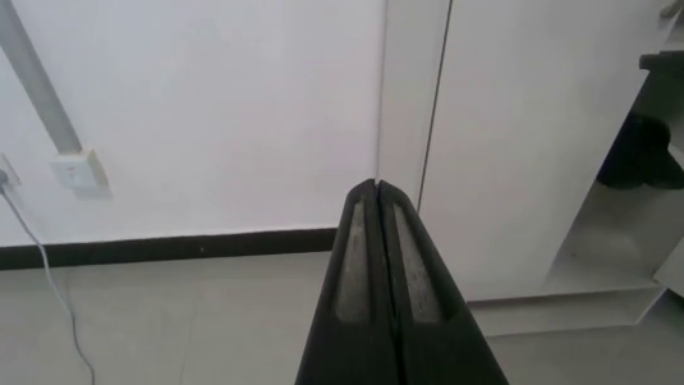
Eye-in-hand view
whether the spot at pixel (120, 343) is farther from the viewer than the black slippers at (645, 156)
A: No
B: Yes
B
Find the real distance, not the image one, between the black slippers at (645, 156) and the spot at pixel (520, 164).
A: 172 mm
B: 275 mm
B
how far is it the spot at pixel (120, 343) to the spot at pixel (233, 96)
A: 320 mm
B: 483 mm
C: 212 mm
B
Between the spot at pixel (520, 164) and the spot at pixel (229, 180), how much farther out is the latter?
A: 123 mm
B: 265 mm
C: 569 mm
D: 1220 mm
B
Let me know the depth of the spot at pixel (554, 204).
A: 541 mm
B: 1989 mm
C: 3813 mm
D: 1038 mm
A
